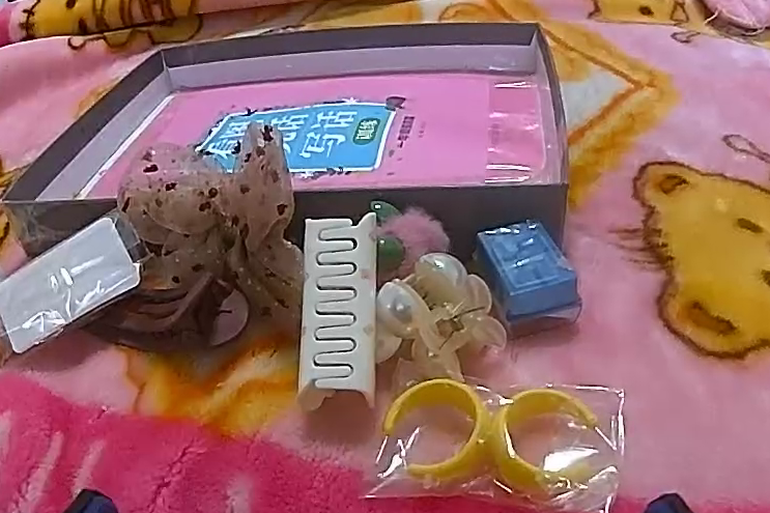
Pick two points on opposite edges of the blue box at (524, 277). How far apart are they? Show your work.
True span ≈ 3.2 cm
Edge pixels: (493, 292), (566, 258)
Span in pixels = √((566 − 493)² + (292 − 258)²) = 81 px
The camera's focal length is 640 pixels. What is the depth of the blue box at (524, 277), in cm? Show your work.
Distance = focal length × true span ÷ span in pixels = 640 × 3.2 ÷ 81 = 25.3 cm
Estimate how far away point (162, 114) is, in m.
0.45
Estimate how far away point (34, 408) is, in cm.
24.7
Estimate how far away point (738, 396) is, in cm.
20.9
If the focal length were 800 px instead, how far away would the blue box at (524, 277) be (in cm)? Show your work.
Distance = focal length × true span ÷ span in pixels = 800 × 3.2 ÷ 81 = 31.6 cm
